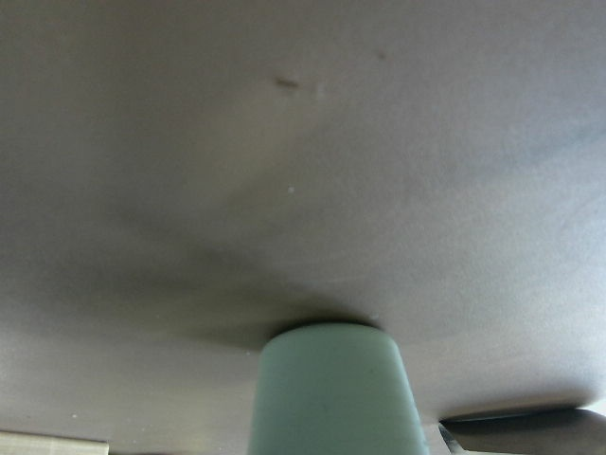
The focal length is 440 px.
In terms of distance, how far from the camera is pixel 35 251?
11.5 centimetres

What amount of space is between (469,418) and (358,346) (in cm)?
25.7

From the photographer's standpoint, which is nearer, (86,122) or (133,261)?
(86,122)

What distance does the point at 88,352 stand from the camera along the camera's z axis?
0.590 feet

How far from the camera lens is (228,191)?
9.9 cm

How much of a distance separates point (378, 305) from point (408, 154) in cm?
8.0

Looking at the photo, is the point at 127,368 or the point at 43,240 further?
the point at 127,368

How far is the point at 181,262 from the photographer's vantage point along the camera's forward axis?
0.12 meters

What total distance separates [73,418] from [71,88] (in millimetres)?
276

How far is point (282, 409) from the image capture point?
149 mm

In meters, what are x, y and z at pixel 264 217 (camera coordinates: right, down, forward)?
(-0.010, -0.002, 0.109)

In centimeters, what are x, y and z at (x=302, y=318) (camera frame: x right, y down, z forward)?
(-0.1, 3.4, 16.4)

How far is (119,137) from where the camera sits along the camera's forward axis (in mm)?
84

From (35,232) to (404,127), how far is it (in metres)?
0.09

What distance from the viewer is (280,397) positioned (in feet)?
0.50

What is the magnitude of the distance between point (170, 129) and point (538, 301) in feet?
0.48

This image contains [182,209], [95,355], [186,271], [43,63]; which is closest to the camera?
[43,63]

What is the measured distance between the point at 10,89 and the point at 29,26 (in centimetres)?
1.4

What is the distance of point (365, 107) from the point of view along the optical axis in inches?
3.20

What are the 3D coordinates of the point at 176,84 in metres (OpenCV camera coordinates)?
(-0.022, -0.024, 0.075)

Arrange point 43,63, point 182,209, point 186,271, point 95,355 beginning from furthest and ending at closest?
point 95,355 → point 186,271 → point 182,209 → point 43,63

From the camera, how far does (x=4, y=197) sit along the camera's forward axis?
9.6 cm

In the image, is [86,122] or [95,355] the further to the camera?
[95,355]
